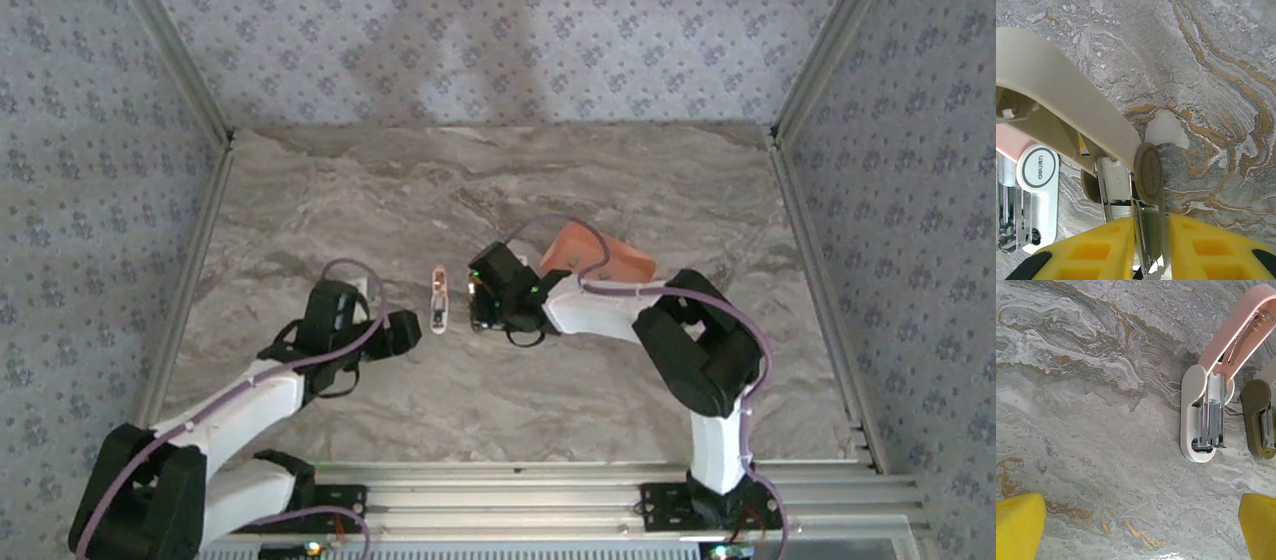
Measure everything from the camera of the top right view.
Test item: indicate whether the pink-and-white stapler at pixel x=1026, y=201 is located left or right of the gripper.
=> left
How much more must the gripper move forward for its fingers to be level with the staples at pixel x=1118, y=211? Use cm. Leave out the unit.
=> 0.5
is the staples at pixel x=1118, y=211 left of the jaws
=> Yes.
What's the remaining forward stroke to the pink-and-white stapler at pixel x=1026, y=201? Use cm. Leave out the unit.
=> 2.6
